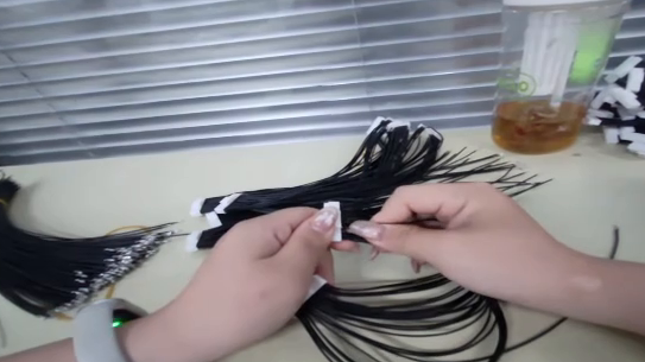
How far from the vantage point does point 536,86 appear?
1.028 ft

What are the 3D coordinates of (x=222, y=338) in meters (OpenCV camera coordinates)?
(-0.043, 0.093, 0.167)

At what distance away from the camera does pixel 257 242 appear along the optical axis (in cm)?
18.8

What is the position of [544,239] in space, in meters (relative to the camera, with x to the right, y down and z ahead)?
(0.103, 0.036, 0.169)

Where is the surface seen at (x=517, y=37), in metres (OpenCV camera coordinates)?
(0.154, -0.148, 0.309)

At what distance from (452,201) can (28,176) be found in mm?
498

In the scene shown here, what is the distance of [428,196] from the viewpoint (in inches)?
7.60

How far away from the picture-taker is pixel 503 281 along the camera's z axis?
16.3 cm

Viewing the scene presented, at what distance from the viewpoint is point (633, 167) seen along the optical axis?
0.979 ft

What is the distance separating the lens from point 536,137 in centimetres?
35.1

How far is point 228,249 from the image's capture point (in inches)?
7.41

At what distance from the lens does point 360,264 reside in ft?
0.799

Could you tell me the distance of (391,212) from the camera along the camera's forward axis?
203 mm
